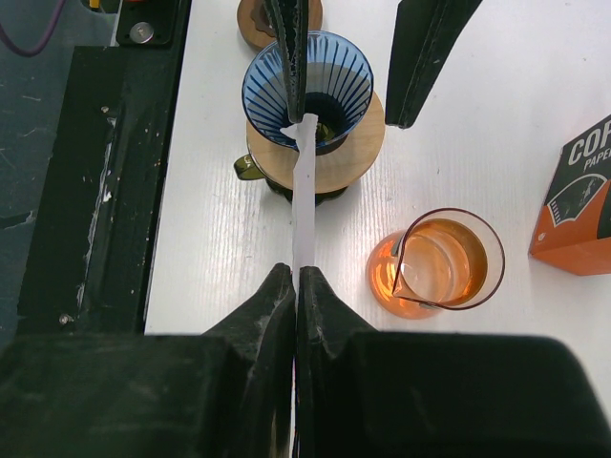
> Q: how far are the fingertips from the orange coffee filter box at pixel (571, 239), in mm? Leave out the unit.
292
